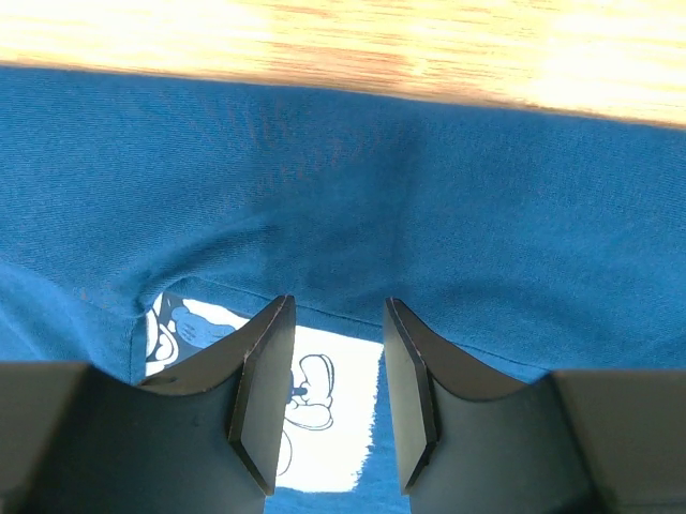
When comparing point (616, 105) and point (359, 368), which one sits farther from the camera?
point (359, 368)

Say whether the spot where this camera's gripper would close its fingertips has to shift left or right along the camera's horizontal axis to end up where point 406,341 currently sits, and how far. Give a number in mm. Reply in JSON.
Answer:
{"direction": "right", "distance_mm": 18}

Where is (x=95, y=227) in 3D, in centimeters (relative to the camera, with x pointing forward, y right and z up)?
(16.2, -9.7, 1.1)

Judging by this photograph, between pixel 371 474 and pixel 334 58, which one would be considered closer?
pixel 334 58

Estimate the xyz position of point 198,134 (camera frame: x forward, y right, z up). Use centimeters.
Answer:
(14.5, -5.1, 4.2)

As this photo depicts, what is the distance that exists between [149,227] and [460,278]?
0.391ft

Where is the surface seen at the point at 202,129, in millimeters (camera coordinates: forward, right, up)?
(144, -49, 44)

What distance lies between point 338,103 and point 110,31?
0.079 metres

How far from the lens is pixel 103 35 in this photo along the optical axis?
5.43 inches

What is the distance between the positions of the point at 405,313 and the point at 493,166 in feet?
0.188

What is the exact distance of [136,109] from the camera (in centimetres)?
14.4

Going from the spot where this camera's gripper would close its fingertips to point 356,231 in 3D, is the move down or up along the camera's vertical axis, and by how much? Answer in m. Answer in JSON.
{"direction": "up", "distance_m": 0.027}

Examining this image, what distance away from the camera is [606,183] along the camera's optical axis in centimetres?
13.6

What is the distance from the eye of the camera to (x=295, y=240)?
6.24 inches

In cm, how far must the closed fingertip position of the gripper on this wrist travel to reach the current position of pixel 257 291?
3.8

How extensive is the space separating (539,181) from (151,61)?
136 mm

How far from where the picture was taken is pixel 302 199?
5.92 inches

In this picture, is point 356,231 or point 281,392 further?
point 356,231

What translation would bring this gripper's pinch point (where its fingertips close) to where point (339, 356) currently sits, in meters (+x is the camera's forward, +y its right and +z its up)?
(0.035, 0.000, -0.026)

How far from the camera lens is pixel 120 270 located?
6.54 inches

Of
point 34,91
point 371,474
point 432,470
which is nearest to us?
point 432,470

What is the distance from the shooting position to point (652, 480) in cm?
3.0

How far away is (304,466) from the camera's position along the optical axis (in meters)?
0.221

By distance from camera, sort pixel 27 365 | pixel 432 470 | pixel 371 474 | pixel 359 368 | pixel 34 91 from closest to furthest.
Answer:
pixel 27 365 → pixel 432 470 → pixel 34 91 → pixel 359 368 → pixel 371 474

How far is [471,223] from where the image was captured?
14.7 centimetres

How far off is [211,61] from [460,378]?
0.124 m
